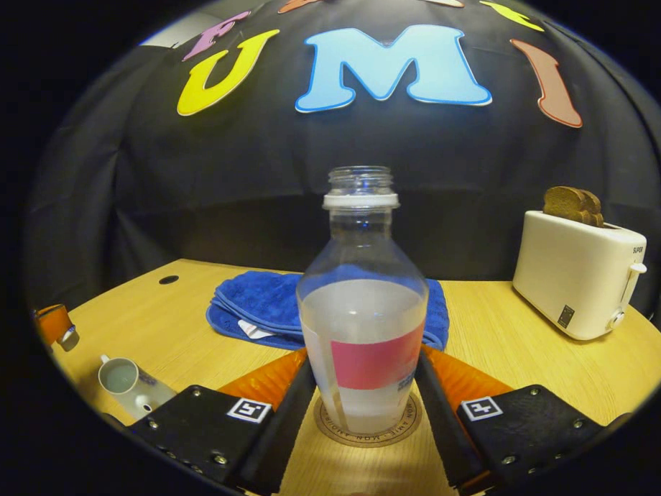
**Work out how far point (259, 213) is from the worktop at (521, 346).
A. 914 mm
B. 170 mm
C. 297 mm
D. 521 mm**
D.

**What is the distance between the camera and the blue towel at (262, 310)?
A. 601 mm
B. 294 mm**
B.

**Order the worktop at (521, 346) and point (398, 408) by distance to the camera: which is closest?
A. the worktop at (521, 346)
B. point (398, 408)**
B.

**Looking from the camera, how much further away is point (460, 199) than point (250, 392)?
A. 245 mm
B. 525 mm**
A.

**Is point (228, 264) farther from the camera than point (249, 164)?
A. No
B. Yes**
B.

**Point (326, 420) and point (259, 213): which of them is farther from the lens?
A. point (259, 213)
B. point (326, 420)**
A.

